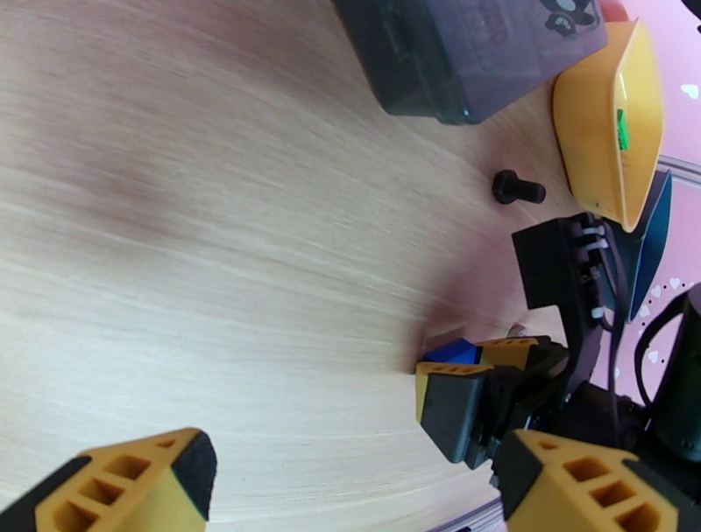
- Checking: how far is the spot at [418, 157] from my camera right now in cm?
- 18.9cm.
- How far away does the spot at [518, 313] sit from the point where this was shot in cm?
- 29.9cm.
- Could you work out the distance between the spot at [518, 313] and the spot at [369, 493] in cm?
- 20.2cm.
